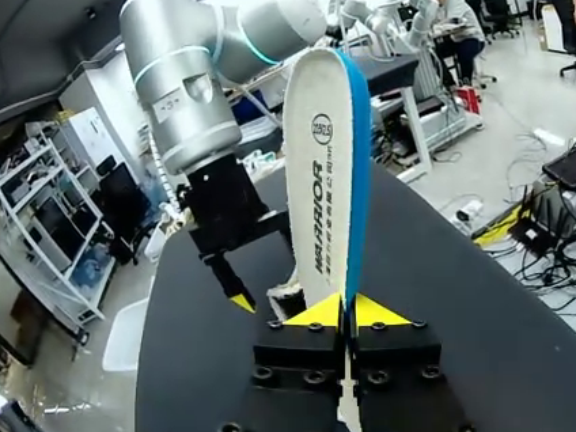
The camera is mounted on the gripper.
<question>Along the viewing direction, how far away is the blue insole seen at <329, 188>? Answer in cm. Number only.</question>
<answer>11.5</answer>
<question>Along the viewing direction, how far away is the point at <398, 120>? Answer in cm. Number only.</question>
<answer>188.0</answer>
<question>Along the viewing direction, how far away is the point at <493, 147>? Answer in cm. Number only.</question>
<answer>154.1</answer>
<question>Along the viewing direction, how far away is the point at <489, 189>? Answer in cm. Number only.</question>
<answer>132.7</answer>
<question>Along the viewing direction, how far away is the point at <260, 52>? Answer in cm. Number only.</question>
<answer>32.6</answer>
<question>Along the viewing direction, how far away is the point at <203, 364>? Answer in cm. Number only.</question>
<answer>44.8</answer>
